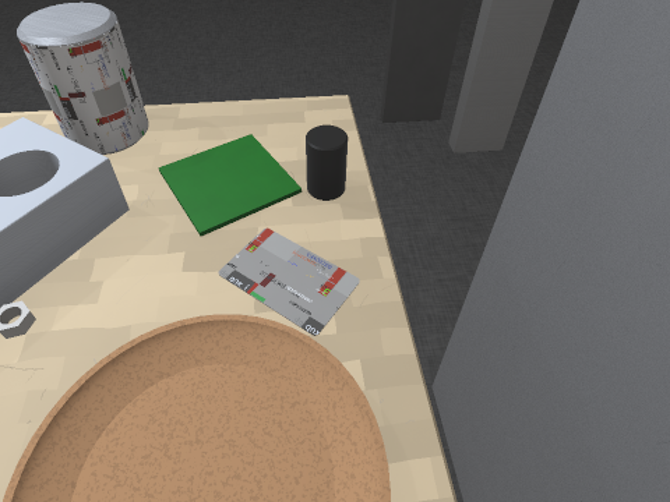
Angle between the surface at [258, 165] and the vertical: 90 degrees
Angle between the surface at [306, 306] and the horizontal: 0 degrees
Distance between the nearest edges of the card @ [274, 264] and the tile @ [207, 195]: 2 centimetres
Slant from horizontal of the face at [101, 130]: 90 degrees
